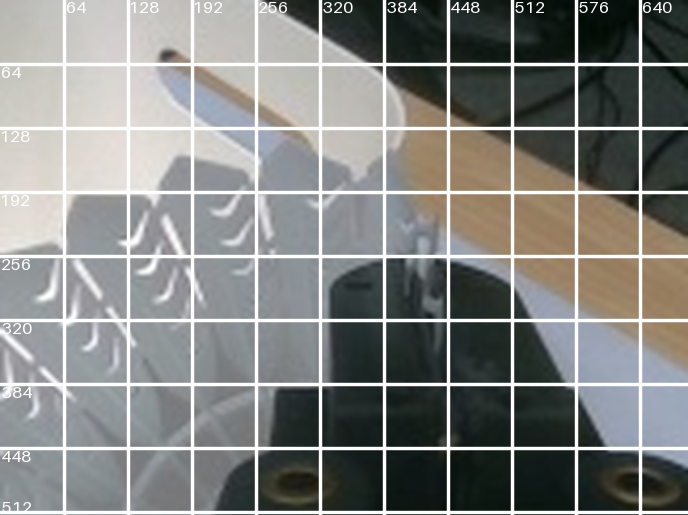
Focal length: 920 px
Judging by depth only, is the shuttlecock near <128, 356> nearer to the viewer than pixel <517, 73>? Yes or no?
yes

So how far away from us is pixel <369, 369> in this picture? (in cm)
about 8.6 cm

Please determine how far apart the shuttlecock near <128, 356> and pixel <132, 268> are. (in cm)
about 1.6 cm

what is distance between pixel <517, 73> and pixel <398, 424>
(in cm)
about 162.4 cm

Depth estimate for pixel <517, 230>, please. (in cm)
about 47.0 cm

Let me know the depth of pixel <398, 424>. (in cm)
about 7.9 cm

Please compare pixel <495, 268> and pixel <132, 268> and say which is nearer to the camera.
pixel <132, 268>

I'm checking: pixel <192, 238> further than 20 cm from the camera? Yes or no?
no

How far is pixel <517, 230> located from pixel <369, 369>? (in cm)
about 39.4 cm

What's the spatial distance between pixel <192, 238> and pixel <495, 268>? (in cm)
about 27.5 cm

